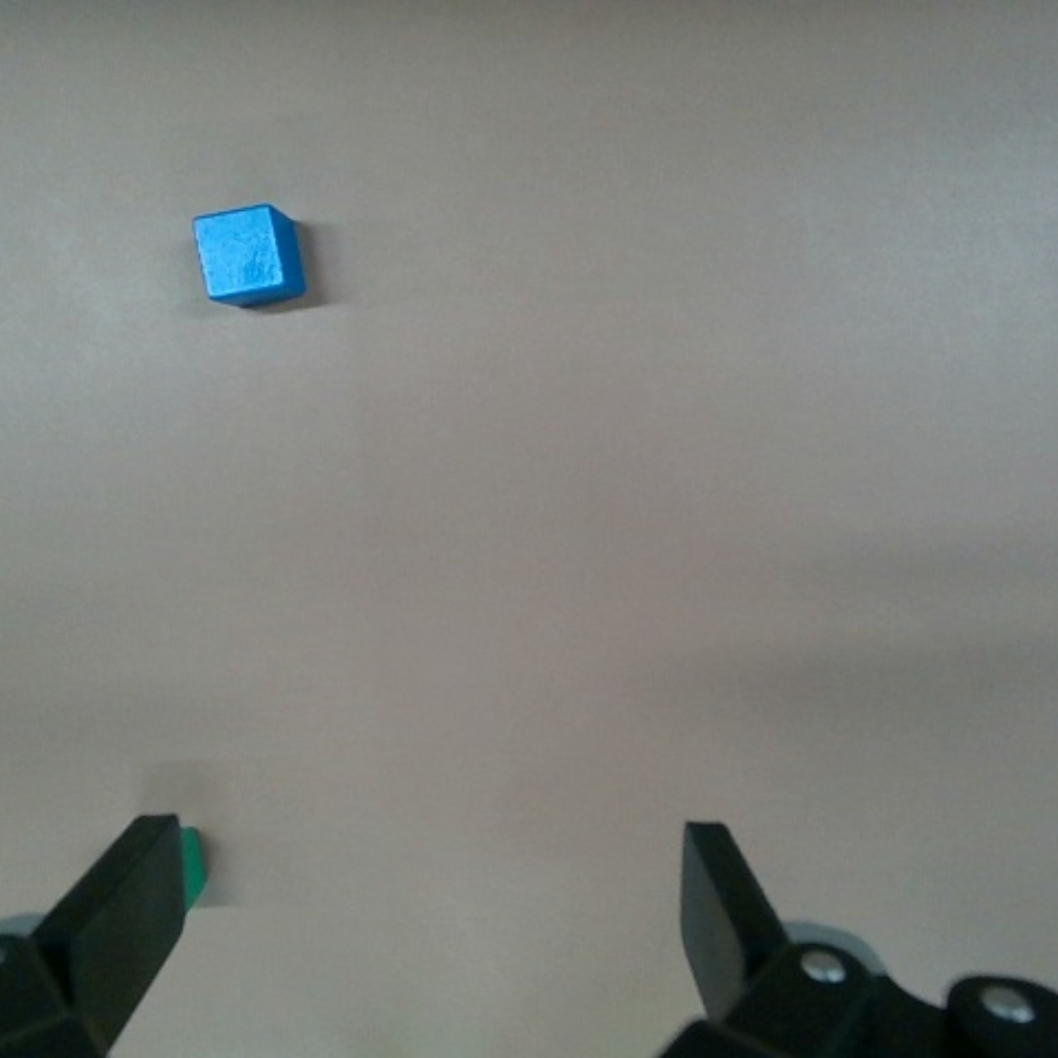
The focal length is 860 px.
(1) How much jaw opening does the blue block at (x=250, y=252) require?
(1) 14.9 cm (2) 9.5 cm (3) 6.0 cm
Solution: (3)
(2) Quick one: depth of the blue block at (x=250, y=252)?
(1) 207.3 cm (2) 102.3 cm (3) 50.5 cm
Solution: (3)
